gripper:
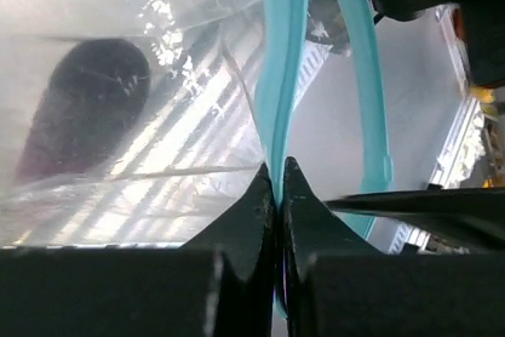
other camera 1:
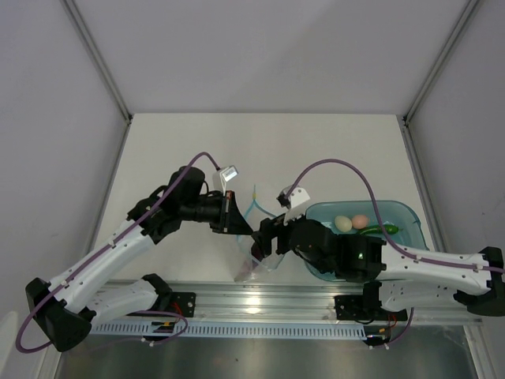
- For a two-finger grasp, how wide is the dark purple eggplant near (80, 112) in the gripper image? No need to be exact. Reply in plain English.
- Looks like 7 centimeters.
